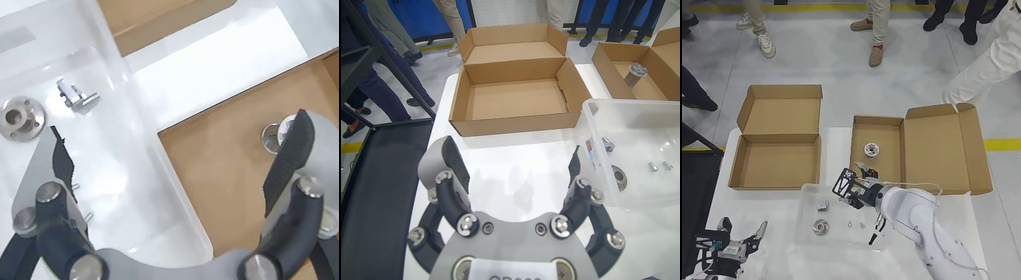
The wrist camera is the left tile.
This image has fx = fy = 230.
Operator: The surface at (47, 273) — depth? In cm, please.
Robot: about 31.6 centimetres
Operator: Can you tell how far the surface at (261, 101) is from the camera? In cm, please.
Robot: about 35.2 centimetres
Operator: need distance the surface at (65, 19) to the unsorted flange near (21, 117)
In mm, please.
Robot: about 129 millimetres
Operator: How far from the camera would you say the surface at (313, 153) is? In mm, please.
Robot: about 82 millimetres
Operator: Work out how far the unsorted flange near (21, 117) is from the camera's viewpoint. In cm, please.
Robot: about 28.8 centimetres
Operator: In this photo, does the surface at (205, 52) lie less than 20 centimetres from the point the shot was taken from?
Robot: no
